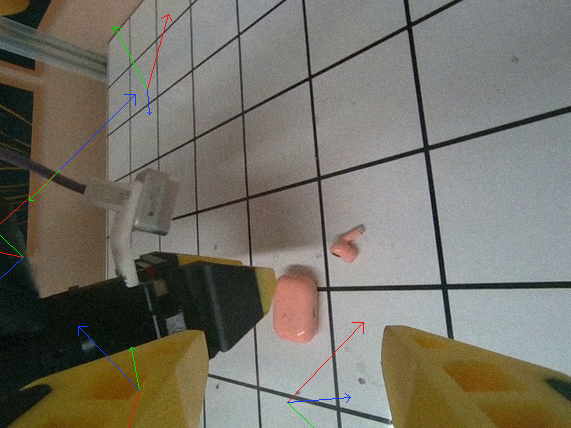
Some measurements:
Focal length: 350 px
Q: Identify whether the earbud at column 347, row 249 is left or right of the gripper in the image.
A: Right
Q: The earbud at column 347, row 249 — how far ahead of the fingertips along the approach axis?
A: Approx. 180 millimeters
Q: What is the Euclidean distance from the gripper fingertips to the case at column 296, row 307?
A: Approx. 220 millimeters
